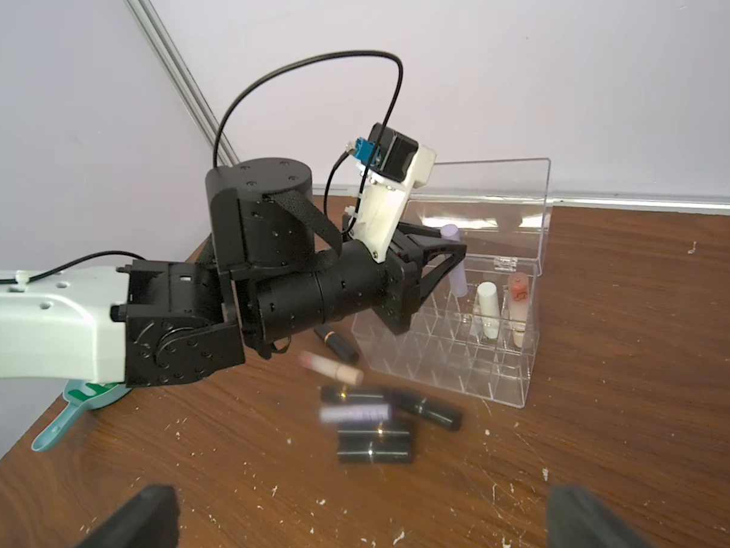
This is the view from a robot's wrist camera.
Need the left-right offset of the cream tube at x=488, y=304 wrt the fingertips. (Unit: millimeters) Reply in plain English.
145 mm right to line up with the cream tube at x=488, y=304.
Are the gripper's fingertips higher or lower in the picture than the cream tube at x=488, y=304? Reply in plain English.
The gripper's fingertips are lower in the picture.
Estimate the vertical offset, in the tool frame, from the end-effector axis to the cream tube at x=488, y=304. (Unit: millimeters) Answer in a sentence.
The up/down offset of the cream tube at x=488, y=304 from the tool axis, in gripper coordinates, is 121 mm down.
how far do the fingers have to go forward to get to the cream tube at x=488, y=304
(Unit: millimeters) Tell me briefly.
Looks like 296 mm.
